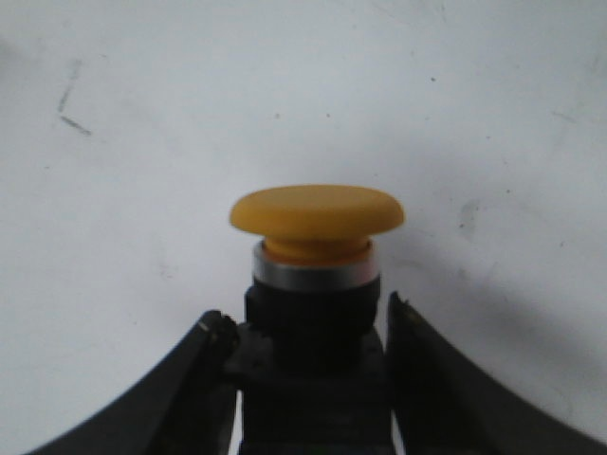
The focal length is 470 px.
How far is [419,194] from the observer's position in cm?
19.6

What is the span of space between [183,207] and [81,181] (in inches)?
1.97

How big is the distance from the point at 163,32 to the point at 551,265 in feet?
0.629

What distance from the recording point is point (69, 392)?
8.83 inches

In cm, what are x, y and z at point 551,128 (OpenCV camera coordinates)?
(10.0, -3.5, 18.7)

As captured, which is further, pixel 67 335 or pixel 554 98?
pixel 67 335

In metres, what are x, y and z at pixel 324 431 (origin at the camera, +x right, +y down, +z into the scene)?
(0.005, 0.044, 0.097)

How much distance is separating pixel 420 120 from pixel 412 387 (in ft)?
0.453

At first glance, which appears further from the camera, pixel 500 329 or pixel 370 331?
pixel 500 329

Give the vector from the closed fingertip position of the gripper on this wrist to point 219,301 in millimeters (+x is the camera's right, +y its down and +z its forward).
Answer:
(-40, 7, 95)

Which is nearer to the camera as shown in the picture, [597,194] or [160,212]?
[597,194]

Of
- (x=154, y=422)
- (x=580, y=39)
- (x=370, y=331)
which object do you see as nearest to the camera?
(x=154, y=422)

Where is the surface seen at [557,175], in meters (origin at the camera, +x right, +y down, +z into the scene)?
(0.103, -0.016, 0.188)

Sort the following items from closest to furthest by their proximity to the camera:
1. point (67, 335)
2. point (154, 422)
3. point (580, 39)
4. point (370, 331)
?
point (154, 422)
point (370, 331)
point (580, 39)
point (67, 335)

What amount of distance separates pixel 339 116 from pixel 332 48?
0.028 m

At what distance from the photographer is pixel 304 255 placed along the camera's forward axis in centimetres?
9.6

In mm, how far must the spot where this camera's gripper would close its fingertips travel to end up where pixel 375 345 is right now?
26

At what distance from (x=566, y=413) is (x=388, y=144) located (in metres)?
0.133

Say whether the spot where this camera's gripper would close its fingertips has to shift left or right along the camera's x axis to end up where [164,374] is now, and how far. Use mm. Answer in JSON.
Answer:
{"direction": "left", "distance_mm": 27}

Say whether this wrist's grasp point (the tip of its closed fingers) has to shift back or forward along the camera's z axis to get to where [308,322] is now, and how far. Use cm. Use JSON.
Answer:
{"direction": "back", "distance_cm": 1.9}

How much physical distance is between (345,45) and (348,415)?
0.151 m

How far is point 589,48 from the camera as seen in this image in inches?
7.23

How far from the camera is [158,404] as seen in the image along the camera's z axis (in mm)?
74

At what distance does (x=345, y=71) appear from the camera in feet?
0.647

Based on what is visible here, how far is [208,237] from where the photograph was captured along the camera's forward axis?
0.689ft

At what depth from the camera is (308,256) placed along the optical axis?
0.096 meters

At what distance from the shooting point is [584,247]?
7.41 inches
